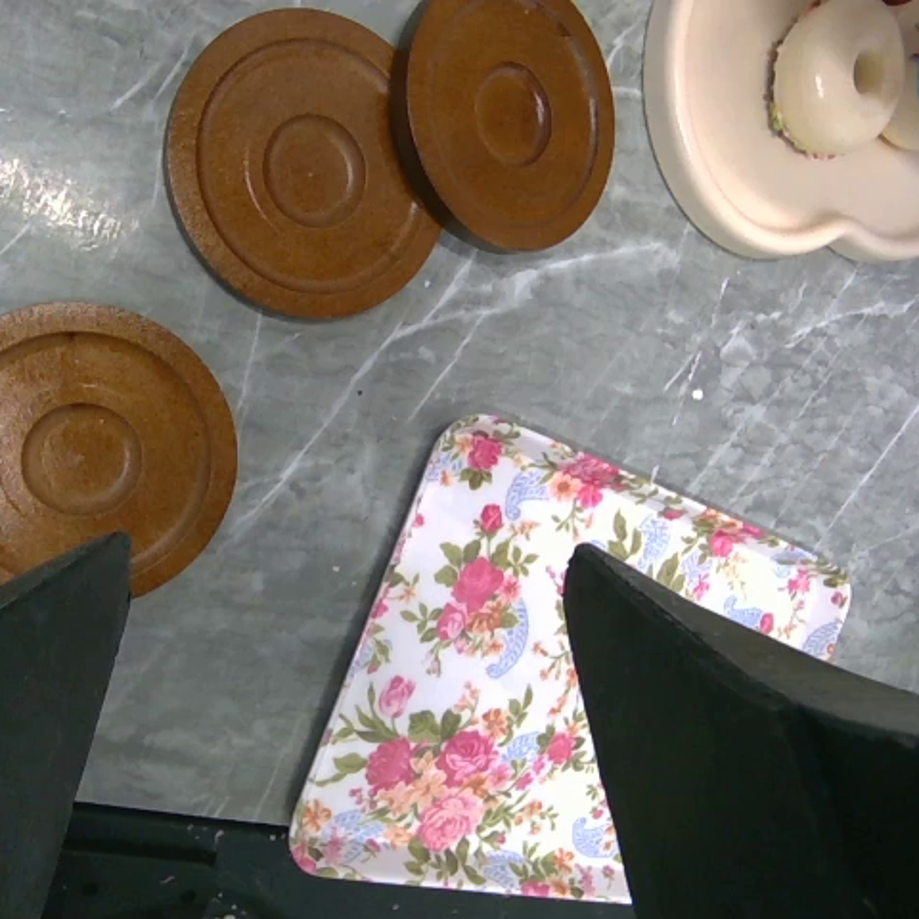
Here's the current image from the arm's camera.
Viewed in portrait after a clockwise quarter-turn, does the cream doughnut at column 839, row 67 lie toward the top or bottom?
bottom
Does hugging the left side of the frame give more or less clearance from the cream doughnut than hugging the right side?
more
